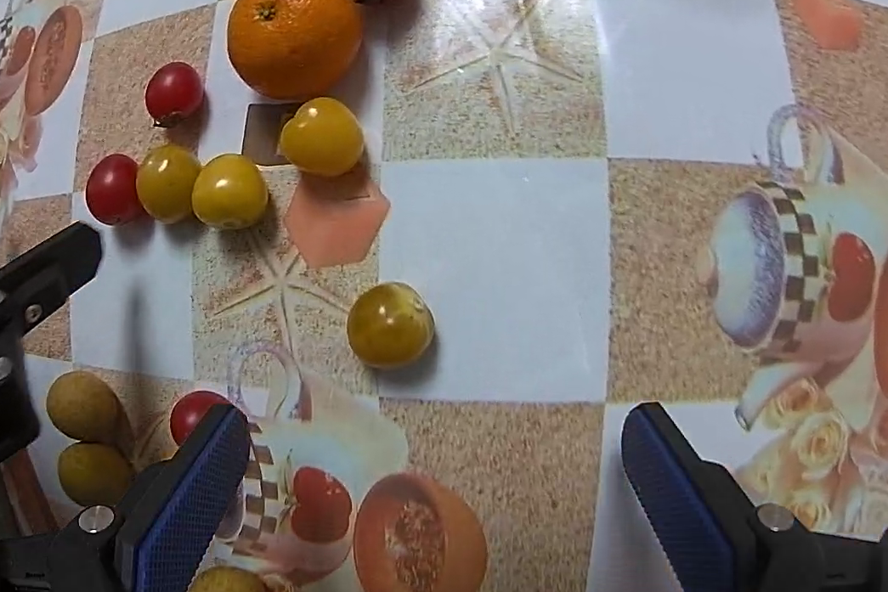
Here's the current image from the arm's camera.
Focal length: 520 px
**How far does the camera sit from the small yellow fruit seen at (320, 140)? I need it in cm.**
13.2

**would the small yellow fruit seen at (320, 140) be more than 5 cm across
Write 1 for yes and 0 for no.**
0

